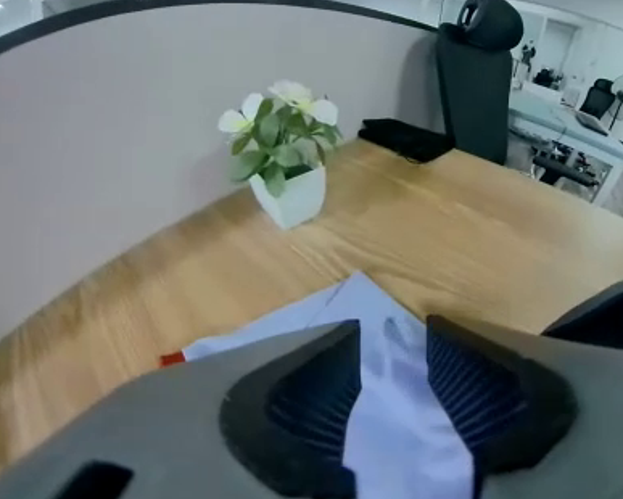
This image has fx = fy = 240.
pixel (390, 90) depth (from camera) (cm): 44.0
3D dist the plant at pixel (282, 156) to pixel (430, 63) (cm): 58.8
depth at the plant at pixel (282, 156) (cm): 20.5
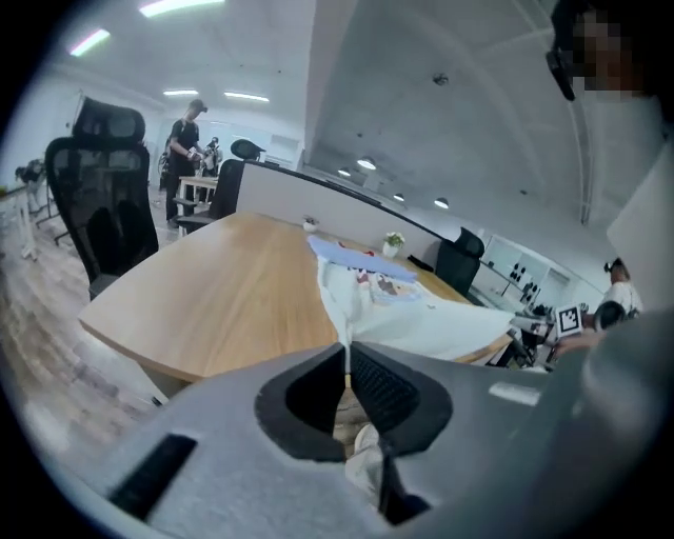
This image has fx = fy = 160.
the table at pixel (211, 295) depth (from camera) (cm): 20.0
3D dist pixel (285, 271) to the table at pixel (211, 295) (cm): 17.2
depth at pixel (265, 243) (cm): 44.9
